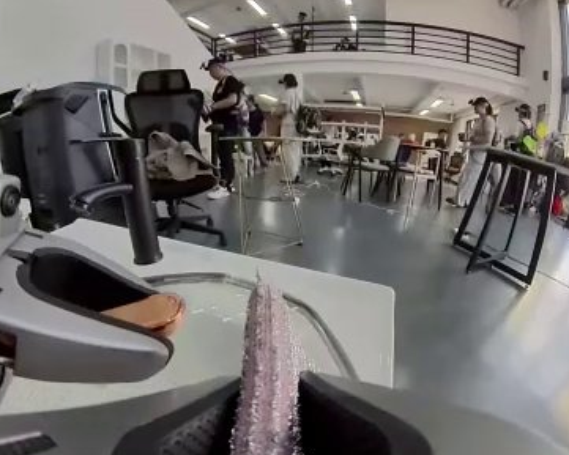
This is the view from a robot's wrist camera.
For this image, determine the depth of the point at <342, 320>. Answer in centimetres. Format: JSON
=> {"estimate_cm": 22.9}
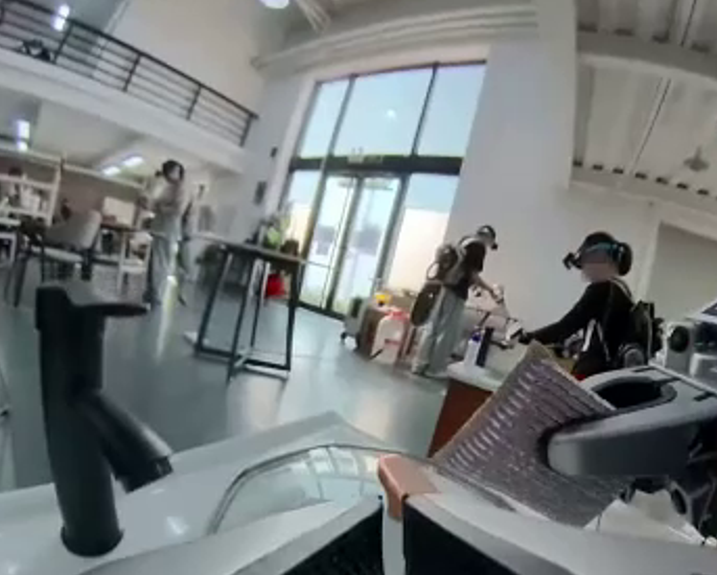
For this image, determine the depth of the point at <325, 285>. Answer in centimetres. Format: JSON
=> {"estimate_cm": 519.9}
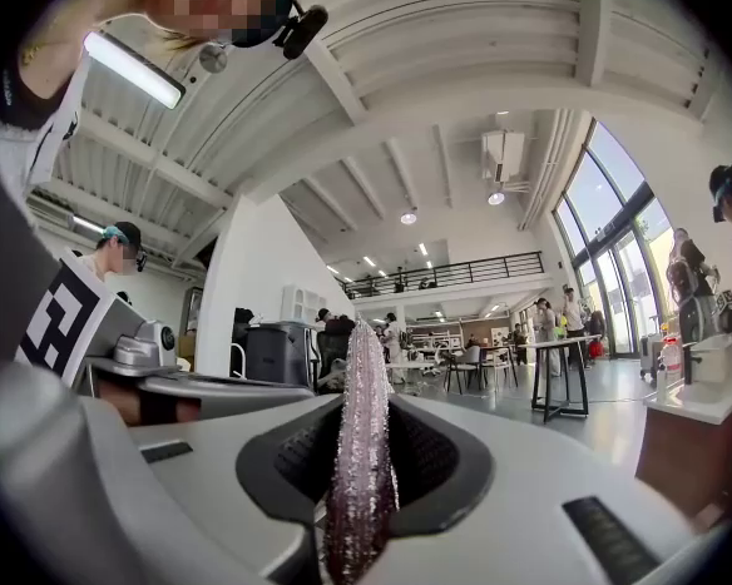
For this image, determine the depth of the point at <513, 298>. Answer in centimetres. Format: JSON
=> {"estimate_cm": 576.2}
